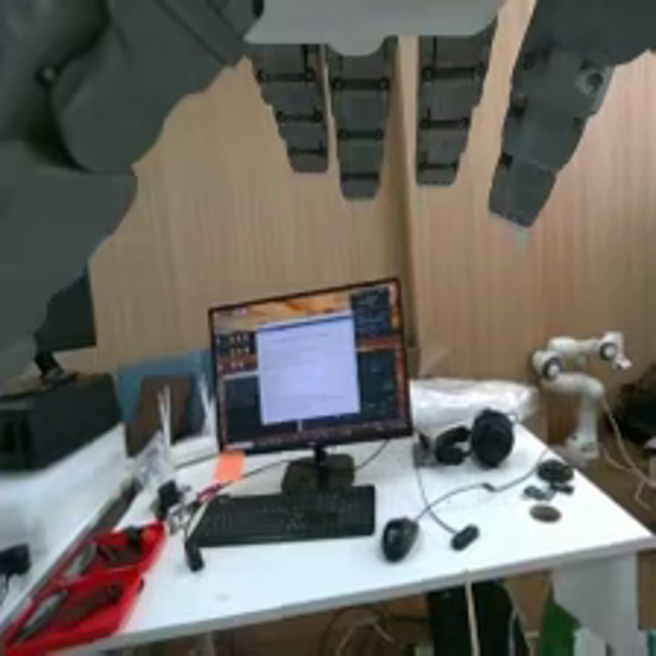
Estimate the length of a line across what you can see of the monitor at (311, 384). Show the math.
Physical size ≈ 51.2 cm
Edges: (218, 392), (404, 378)
Size in pixels = √((404 − 218)² + (392 − 378)²) = 187 px
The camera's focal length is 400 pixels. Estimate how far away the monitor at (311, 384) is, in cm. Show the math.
Distance from the camera = focal length × physical size / size in pixels = 400 × 51.2 / 187 = 109.5 cm
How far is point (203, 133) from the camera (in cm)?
255.2
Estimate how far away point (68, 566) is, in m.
0.91
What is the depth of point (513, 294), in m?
2.54
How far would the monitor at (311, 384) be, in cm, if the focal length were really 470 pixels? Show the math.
Distance from the camera = focal length × physical size / size in pixels = 470 × 51.2 / 187 = 128.7 cm
